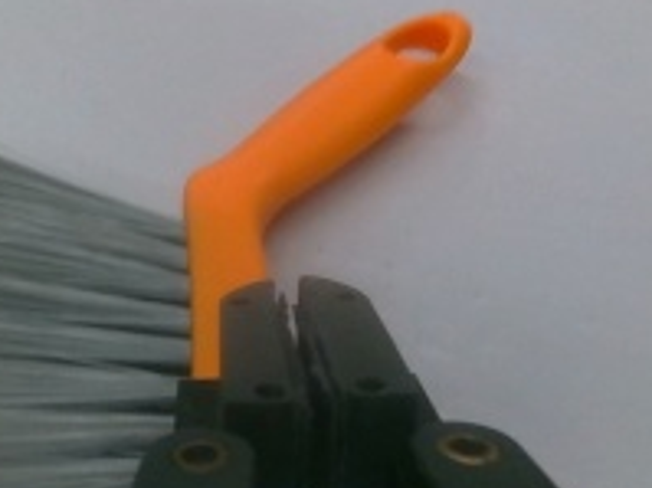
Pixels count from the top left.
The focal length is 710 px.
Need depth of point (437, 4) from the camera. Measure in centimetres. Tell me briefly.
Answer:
26.0 cm, roughly.
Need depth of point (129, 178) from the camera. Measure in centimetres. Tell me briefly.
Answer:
17.8 cm, roughly.
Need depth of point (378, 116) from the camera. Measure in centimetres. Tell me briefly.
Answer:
19.1 cm, roughly.
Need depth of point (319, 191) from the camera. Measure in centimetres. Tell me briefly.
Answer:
18.6 cm, roughly.
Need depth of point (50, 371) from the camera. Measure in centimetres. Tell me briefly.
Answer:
12.7 cm, roughly.
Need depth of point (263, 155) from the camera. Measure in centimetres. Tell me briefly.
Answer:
17.2 cm, roughly.
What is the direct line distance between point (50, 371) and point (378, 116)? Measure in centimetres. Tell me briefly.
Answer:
Roughly 10.7 cm.
